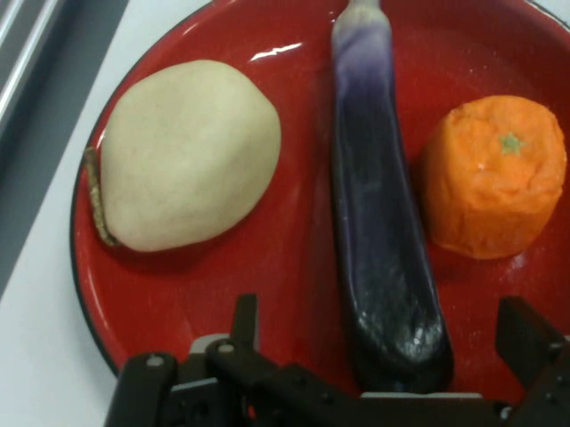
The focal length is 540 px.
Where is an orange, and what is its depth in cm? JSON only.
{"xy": [492, 176], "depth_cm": 19.7}
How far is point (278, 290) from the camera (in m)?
0.25
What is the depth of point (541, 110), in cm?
20.6
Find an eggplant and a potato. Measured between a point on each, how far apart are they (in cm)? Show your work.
Eggplant: pixel (382, 241), depth ≈ 21.2 cm
Potato: pixel (183, 156), depth ≈ 21.2 cm
Offset in the image plane ≈ 8.5 cm
Depth offset = 21.2 - 21.2 = 0.0 cm
Distance = √(offset in the image plane² + depth offset²) = √(8.5² + 0.0²) = 8.5 cm
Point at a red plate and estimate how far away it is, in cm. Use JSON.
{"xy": [303, 241], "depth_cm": 25.7}
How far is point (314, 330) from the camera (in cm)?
23.9
